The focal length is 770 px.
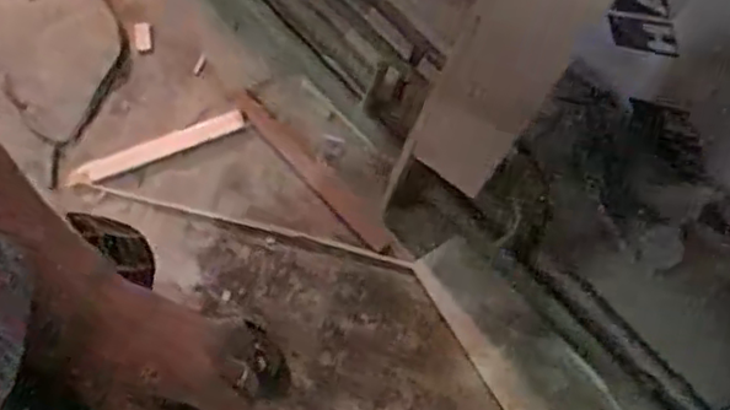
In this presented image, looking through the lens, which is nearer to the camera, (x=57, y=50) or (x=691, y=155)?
(x=691, y=155)

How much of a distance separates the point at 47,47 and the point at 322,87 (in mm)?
597

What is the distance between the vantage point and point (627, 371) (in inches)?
52.16

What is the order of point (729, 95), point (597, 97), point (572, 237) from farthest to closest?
point (572, 237) > point (597, 97) > point (729, 95)

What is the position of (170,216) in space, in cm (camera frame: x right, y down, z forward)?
(-36.2, 2.2, 142.6)

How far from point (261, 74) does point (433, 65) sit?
1.180ft

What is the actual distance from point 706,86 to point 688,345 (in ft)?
1.612

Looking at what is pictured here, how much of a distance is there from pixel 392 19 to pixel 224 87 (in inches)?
14.53

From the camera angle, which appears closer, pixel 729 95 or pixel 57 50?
pixel 729 95

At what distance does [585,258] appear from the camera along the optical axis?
1.509m

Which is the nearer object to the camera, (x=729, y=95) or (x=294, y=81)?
(x=729, y=95)

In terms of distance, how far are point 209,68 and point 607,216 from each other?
83.2 centimetres

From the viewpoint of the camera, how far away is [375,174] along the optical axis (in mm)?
1415

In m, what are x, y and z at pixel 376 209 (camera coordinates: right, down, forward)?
(0.021, 0.008, 1.409)

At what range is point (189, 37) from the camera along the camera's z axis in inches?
60.62

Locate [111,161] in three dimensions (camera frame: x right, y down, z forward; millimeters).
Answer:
(-474, -82, 1431)

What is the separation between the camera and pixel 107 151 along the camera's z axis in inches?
56.44

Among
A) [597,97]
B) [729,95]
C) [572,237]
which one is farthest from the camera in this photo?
[572,237]

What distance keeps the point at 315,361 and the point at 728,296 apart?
74.4cm

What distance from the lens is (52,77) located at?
1590 mm

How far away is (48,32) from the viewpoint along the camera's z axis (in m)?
1.576

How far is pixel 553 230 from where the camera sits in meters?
1.528

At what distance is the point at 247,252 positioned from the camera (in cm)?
142.2
